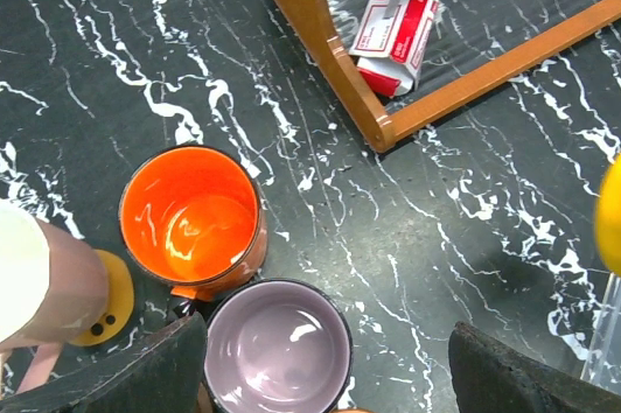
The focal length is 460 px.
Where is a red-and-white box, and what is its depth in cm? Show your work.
Location: (391, 39)
Edge pixels: (359, 28), (425, 47)
Size in the image = √((425 − 359)² + (47 − 28)²) = 69 px
Real size ≈ 5.6 cm
Depth = focal length × real size ÷ size in the image = 460 × 5.6 ÷ 69 = 37.3 cm
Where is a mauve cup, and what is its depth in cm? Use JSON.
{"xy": [277, 368], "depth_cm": 34.1}
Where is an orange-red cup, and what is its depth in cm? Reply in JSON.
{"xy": [194, 231], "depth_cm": 35.7}
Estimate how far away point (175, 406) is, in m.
0.122
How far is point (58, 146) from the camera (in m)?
0.369
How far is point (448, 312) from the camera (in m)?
0.370
